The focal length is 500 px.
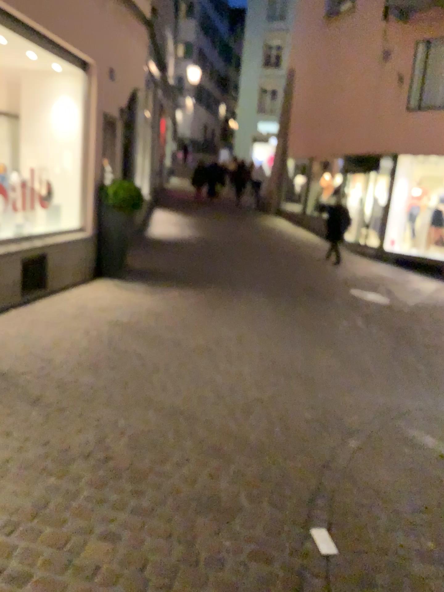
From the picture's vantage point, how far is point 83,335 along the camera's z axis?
4.48 meters

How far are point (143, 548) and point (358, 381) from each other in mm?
3419

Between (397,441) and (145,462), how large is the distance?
1.92m

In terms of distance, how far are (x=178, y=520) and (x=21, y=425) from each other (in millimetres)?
1095

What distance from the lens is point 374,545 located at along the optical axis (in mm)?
2170

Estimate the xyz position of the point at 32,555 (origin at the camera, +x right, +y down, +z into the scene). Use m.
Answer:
(-0.68, 0.96, 1.79)

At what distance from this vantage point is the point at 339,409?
402cm

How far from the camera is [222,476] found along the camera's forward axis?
255 centimetres

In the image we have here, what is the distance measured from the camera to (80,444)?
2.61 m

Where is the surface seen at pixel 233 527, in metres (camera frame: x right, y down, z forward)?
(0.05, 1.03, 2.15)

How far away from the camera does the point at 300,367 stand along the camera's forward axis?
16.0ft

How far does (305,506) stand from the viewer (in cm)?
243

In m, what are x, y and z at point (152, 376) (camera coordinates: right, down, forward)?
(-0.53, 0.68, 3.85)

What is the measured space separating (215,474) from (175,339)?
96.3 inches

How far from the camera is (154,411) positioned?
3217 mm

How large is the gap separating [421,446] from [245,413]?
1259 mm

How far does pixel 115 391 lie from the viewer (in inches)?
135
